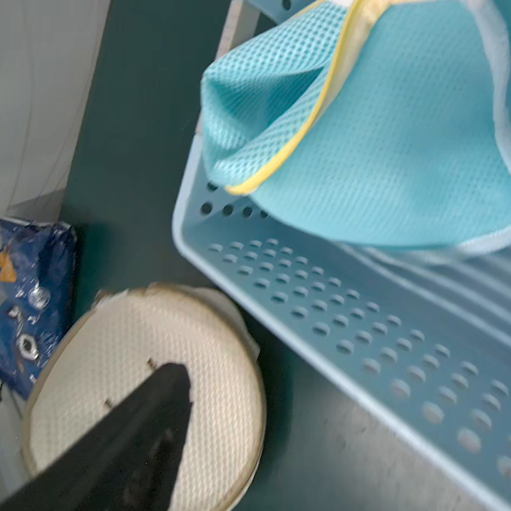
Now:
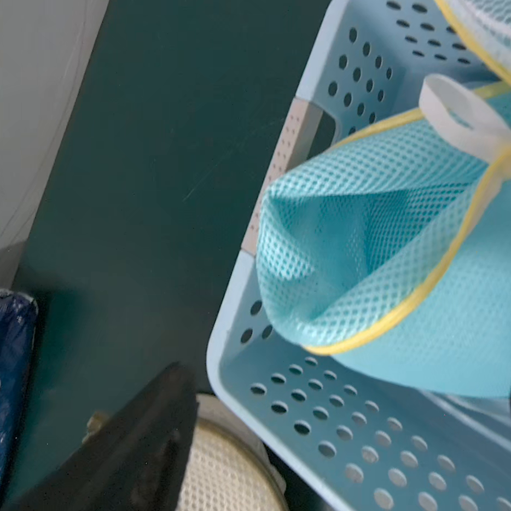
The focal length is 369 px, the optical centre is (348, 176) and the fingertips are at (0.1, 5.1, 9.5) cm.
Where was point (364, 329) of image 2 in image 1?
[269, 158]
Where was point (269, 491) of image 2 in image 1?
[238, 346]
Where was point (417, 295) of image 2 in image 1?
[308, 125]
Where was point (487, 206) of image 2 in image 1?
[358, 50]
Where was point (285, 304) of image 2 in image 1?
[217, 159]
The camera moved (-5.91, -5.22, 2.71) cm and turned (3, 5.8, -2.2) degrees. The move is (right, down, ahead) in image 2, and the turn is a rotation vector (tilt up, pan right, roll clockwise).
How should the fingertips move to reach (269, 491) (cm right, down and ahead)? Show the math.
Match in image 1: (238, 346)
Lens distortion: small
Without the rotation = (238, 346) rotated by (-3, -5.8, 2.2) degrees = (185, 372)
Disparity in y = 372 − 491 = -119 px
Pixels from centre = 372 − 176 = 196 px
Depth = (focal length × move down − pixels from centre × move ahead) / disparity = (369 × (-5.22) − 196 × 2.71) / (-119) = (-1926.18 − 531.16) / (-119) = -2457.34 / (-119) = 20.6 cm
Right of the camera ≈ -4.5 cm
Down from the camera ≈ 16.5 cm
Offset = (right, down, depth) − fingertips = (-4.5, 16.5, 20.6) − (0.1, 5.1, 9.5) = (-4.6, 11.4, 11.1) cm
Would closing now pinch that exact spot? no
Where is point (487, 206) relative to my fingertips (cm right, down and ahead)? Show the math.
Match in image 1: (358, 50)
Lens distortion: small
Without the rotation = (358, 50) rotated by (-3, -5.8, 2.2) degrees = (325, 71)
Disparity in x = 325 − 487 = -162 px
Pixels from centre = 325 − 348 = -23 px
Depth = (focal length × move right − pixels from centre × move ahead) / disparity = (369 × (-5.91) − (-23) × 2.71) / (-162) = (-2180.79 − (-62.33)) / (-162) = -2118.46 / (-162) = 13.1 cm
Right of the camera = (x − centre x) × depth / focal length = (487 − 348) × 13.1 / 369 = 4.9 cm
Down from the camera = (y − centre y) × depth / focal length = (206 − 176) × 13.1 / 369 = 1.1 cm
Offset = (right, down, depth) − fingertips = (4.9, 1.1, 13.1) − (0.1, 5.1, 9.5) = (4.8, -4.0, 3.6) cm
Would closing now pinch that exact spot? no
